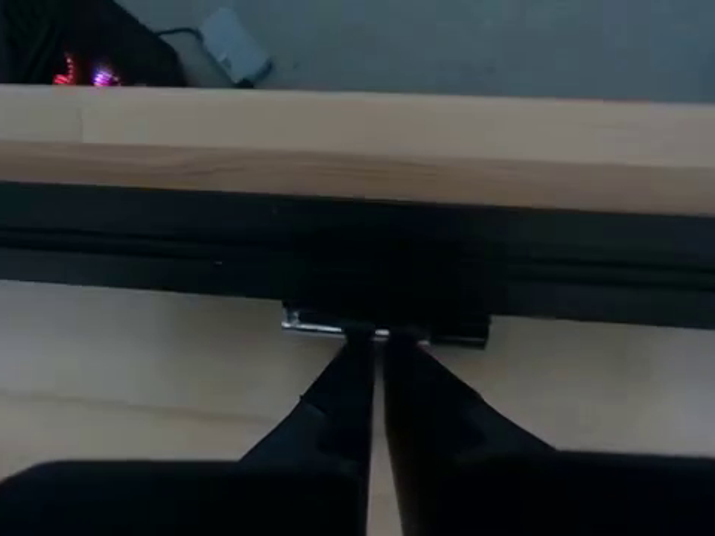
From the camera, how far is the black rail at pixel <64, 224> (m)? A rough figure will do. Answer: 0.08 meters
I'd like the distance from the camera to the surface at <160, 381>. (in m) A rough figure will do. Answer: 0.11 meters
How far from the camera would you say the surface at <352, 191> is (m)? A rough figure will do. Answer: 0.09 meters
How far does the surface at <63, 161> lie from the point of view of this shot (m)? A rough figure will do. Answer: 0.09 meters
